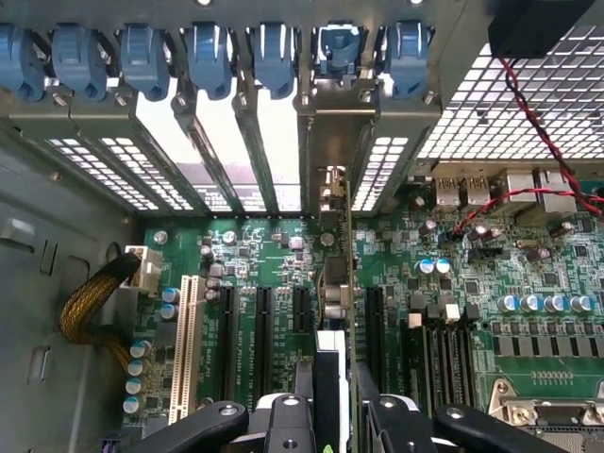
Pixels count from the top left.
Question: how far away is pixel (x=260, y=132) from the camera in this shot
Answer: 13.5 cm

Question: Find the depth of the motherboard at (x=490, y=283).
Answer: 21.4 cm

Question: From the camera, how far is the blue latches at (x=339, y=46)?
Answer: 11.5 cm

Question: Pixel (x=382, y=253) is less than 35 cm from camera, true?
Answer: yes

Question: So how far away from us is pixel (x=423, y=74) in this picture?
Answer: 11.1 cm

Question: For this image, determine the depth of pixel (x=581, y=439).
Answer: 19.0 cm

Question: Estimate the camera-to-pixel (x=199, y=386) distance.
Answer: 20.0 cm

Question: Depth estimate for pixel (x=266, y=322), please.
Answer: 20.7 cm

